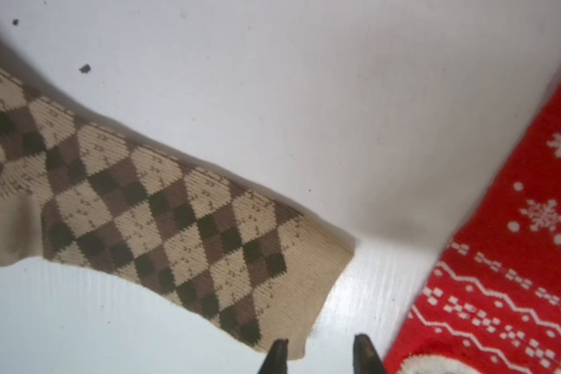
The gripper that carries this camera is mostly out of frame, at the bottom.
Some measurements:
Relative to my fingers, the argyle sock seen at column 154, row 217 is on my left.
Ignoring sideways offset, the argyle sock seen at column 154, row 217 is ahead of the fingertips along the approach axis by 7 cm.
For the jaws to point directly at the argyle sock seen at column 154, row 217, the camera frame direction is up.
